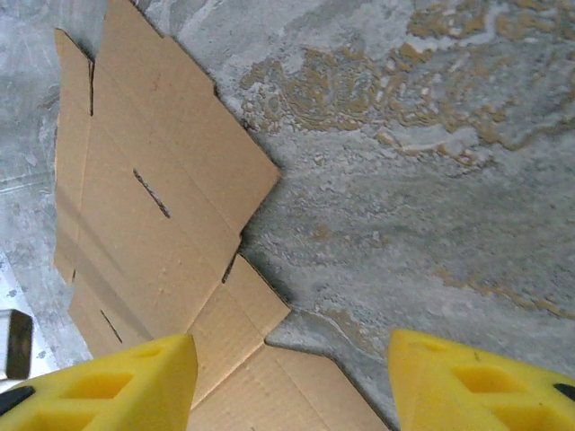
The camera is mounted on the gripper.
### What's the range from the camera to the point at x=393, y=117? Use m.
about 0.11 m

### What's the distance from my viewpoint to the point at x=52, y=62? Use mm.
about 242 mm

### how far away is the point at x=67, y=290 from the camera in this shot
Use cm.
about 40 cm

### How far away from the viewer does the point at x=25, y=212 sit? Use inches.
about 16 in

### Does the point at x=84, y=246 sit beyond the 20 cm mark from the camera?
yes

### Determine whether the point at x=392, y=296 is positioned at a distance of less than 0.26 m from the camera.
yes

